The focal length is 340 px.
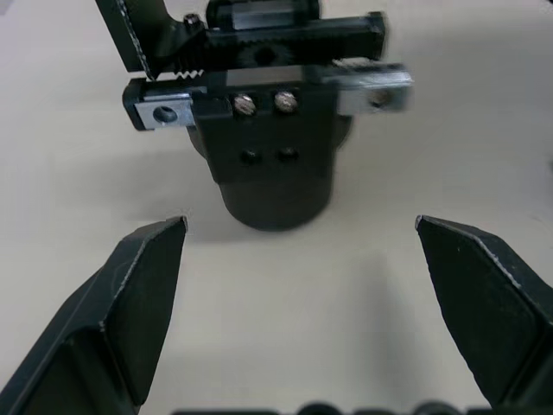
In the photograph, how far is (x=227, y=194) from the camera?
0.391 feet

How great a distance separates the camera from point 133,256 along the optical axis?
6.9 centimetres

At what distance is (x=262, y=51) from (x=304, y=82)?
0.021 m

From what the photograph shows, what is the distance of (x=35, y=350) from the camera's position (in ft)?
0.178

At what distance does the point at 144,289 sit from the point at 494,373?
7.4 centimetres

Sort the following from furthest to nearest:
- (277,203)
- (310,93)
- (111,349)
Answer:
(277,203) → (310,93) → (111,349)

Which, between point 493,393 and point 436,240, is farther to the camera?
point 436,240

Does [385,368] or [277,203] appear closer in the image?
[385,368]

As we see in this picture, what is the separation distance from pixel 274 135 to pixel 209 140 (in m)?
0.018

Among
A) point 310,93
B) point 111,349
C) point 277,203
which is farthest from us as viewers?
point 277,203

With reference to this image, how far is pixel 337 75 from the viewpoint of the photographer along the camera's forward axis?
8.4cm

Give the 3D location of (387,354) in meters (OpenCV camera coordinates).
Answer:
(0.031, 0.041, 0.093)

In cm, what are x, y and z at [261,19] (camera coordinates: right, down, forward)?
(-0.4, -5.1, 9.1)

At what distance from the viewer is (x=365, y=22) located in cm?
9.4

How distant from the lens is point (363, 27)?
93 mm

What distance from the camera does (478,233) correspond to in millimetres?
76

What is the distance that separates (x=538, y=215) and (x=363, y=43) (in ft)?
0.293

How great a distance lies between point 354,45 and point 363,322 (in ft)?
0.265

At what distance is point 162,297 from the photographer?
0.256ft

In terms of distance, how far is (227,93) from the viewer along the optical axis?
0.082m

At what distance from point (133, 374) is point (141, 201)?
3.11 inches

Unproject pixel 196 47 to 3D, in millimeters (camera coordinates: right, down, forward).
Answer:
(-22, -43, 92)

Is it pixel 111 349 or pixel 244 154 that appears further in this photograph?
pixel 244 154
